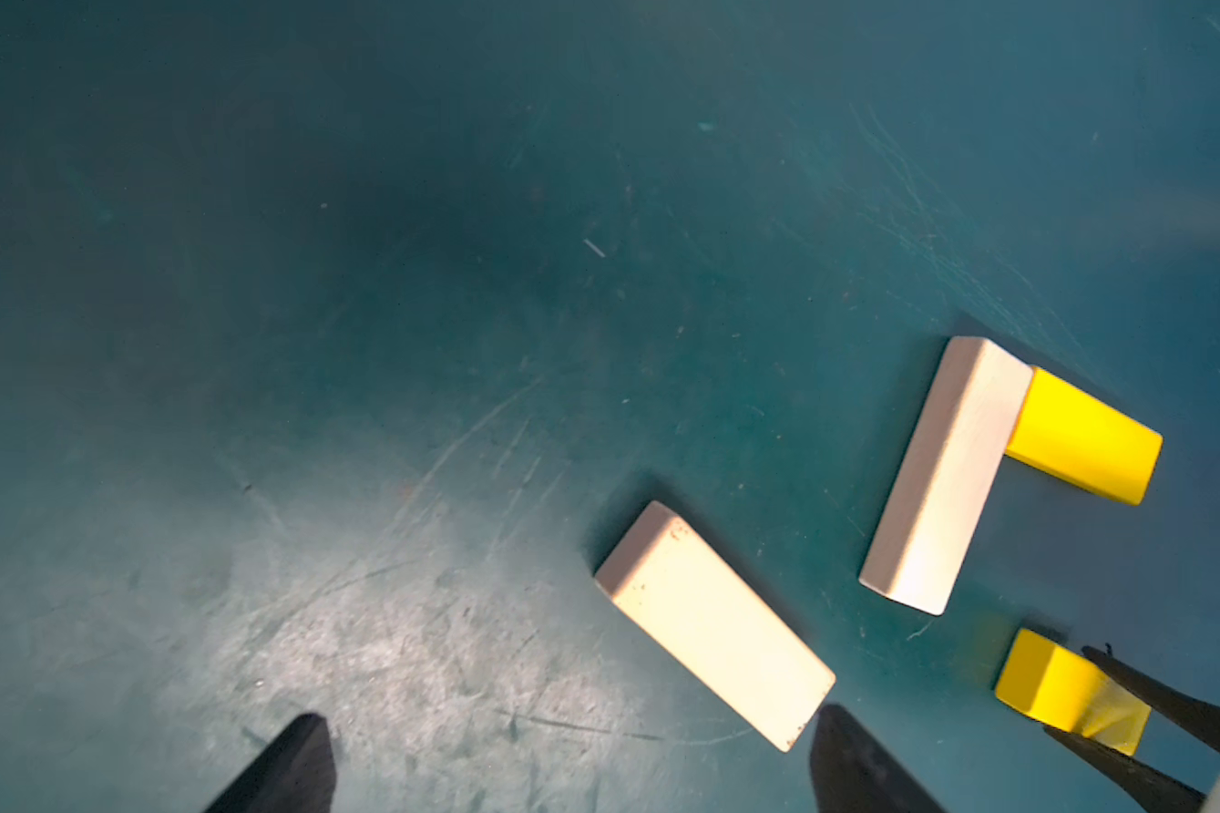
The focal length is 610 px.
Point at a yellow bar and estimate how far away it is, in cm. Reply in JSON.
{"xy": [1087, 445], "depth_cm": 22.8}
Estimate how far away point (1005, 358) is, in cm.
20.4
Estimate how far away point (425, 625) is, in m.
0.159
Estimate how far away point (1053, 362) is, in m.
0.237
